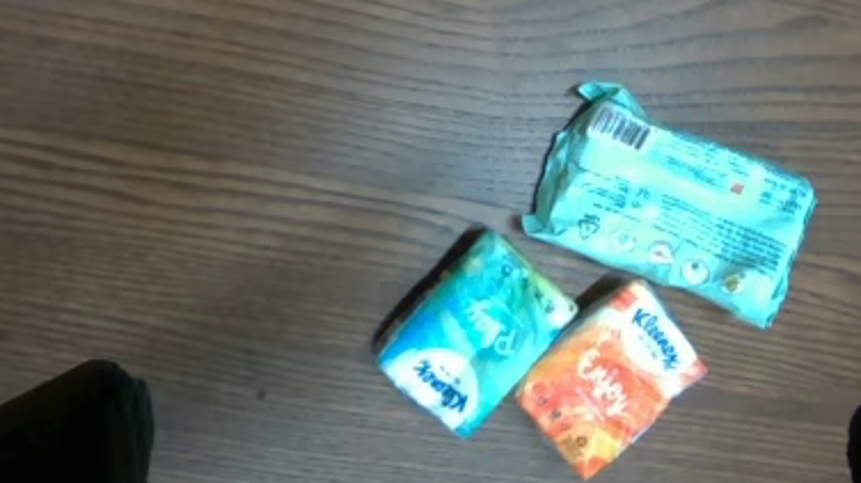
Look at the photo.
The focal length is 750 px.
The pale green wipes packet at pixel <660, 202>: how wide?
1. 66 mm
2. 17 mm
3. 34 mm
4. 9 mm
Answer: 1. 66 mm
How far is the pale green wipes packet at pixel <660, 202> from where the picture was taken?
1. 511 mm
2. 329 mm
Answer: 2. 329 mm
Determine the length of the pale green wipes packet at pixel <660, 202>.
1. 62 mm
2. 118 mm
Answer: 2. 118 mm
